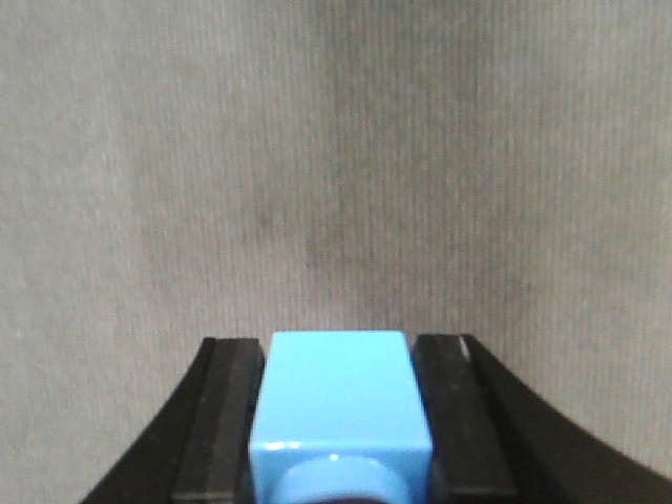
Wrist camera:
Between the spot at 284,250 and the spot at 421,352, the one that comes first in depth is the spot at 421,352.
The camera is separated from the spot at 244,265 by 166 mm.
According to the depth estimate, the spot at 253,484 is 75 mm from the camera.
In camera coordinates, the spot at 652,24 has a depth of 143 mm.
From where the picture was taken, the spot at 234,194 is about 163 mm away.
